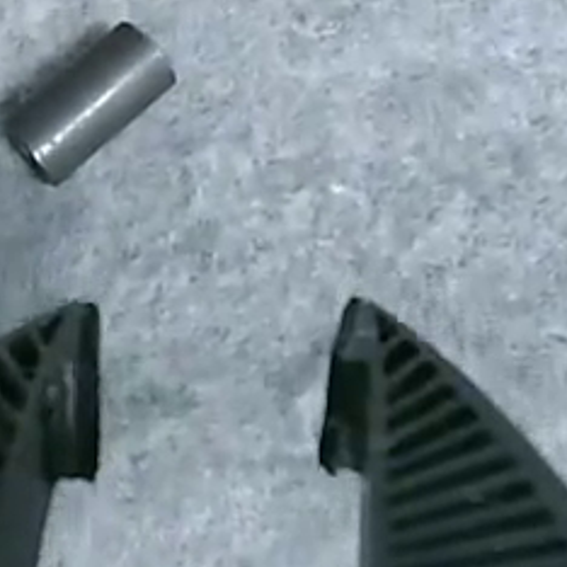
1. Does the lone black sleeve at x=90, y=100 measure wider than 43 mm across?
no
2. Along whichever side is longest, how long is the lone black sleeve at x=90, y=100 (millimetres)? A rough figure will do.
36
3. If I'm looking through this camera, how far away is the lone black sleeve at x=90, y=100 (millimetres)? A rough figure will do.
219
